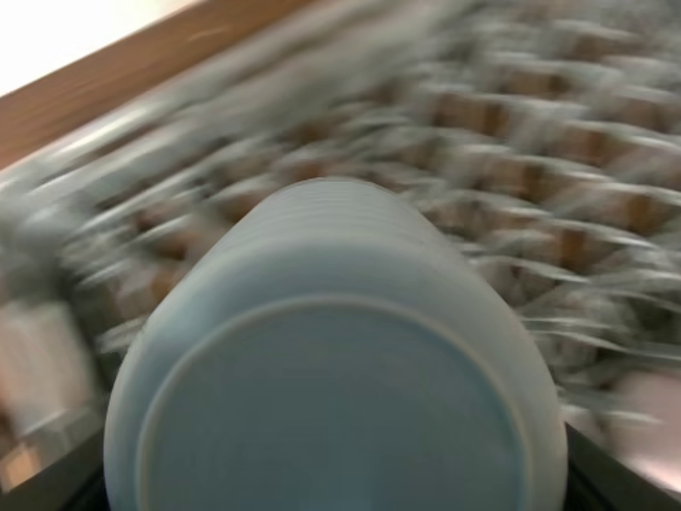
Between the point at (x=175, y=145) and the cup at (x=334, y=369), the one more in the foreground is the cup at (x=334, y=369).
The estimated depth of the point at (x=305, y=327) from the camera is 0.07 metres.
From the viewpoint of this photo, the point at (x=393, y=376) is 0.07 metres away.
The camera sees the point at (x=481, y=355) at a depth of 0.07 metres.
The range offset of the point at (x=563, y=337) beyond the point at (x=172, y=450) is 0.25 metres.
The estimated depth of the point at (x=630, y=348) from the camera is 0.32 metres.
